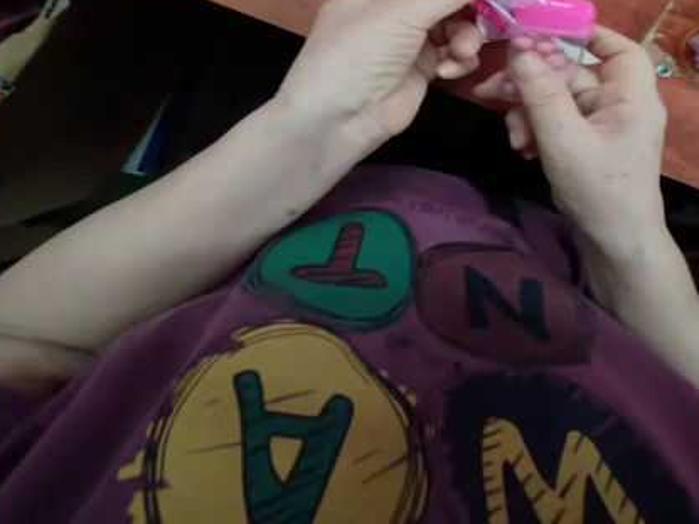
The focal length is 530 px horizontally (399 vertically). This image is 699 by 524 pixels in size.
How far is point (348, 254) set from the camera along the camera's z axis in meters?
0.251

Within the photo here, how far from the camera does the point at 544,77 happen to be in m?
0.220

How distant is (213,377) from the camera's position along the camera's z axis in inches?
7.48

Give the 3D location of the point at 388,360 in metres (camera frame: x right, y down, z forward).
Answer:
(0.017, 0.047, 0.229)

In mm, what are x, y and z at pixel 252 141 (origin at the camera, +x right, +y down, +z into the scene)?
(-43, -67, 230)

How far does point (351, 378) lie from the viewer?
0.217 metres

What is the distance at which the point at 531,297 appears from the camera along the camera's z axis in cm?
28.9

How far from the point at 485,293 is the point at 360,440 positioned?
11.7 cm

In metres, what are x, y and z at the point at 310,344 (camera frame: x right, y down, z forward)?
(-0.012, 0.036, 0.214)

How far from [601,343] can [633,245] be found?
0.064 metres

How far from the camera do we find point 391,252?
26.6cm

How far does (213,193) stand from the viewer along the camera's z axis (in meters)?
0.249

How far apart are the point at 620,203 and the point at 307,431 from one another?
167 mm

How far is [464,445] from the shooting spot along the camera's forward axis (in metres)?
0.204

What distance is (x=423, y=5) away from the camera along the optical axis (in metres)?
0.200
